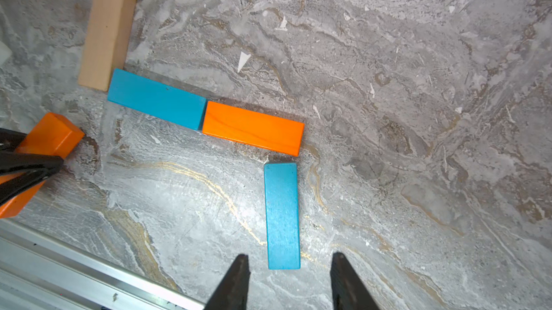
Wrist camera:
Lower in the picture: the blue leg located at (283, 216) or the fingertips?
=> the fingertips
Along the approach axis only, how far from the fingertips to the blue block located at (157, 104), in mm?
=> 132
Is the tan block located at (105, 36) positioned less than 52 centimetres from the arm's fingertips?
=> yes
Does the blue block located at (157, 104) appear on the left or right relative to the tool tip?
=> left
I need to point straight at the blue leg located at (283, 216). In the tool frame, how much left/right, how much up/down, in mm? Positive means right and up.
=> -9, -53
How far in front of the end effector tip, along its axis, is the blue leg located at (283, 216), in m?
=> 0.082
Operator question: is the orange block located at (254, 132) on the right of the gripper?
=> no
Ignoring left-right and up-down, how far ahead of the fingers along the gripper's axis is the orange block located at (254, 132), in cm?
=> 11.4
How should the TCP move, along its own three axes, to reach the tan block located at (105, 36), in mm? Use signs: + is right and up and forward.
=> -178, 75, 165
